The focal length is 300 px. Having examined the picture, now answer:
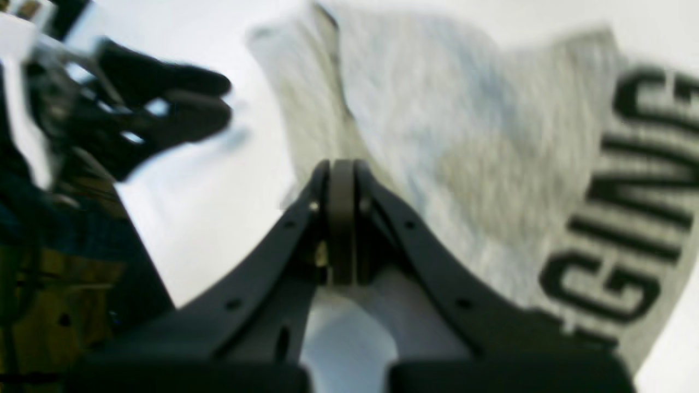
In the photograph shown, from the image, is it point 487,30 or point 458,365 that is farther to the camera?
point 487,30

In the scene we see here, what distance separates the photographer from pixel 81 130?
211 mm

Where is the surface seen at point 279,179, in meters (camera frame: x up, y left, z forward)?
(0.014, 0.058, 0.252)

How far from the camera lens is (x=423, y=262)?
0.069 m

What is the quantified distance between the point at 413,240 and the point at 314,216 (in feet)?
0.099

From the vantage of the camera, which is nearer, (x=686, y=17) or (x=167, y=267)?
(x=686, y=17)

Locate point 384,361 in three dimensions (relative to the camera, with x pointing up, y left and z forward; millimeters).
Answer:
(-100, -21, 181)

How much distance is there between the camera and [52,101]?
20.5cm

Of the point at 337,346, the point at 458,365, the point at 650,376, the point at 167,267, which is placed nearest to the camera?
the point at 458,365

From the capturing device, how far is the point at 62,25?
0.589 metres

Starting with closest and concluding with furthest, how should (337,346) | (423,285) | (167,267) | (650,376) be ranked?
(423,285) → (650,376) → (337,346) → (167,267)

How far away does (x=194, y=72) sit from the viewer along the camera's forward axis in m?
0.239

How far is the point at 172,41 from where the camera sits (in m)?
0.392

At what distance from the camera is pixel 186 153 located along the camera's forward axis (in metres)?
0.317

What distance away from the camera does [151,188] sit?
32.9 cm

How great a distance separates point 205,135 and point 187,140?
0.57 inches

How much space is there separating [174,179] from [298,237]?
0.293 meters

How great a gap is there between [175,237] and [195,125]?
0.122 m

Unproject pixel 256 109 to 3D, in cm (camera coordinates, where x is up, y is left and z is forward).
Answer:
(8.3, 8.8, 28.7)

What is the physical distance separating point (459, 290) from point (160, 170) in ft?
1.176

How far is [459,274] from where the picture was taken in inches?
2.58

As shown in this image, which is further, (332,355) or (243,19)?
(243,19)
